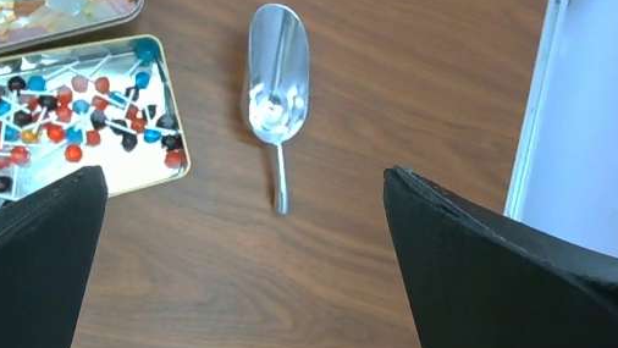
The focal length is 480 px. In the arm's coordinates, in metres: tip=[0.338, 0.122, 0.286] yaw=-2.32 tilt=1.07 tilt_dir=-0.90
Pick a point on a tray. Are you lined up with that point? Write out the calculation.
Tray: at (156, 161)
Where the gripper would land if it went straight down: (158, 193)
Error right in the picture ≈ -0.003 m
Error up in the picture ≈ 0.027 m
Picture right, in the arm's axes = (cos(yaw), sin(yaw)) = (cos(-2.32), sin(-2.32)) = (-0.681, -0.732)
Picture up, in the arm's axes = (-sin(yaw), cos(yaw)) = (0.732, -0.681)
Move = error right · picture right + error up · picture up = -0.003 · (-0.681, -0.732) + 0.027 · (0.732, -0.681) = (0.022, -0.016) m
Goal = tip + move = (0.338, 0.122) + (0.022, -0.016) = (0.360, 0.106) m
Distance to move = √(0.022² + (-0.016)²) = 0.027 m
Lined up (within 0.02 m)? 0.027 ≥ 0.02, so no
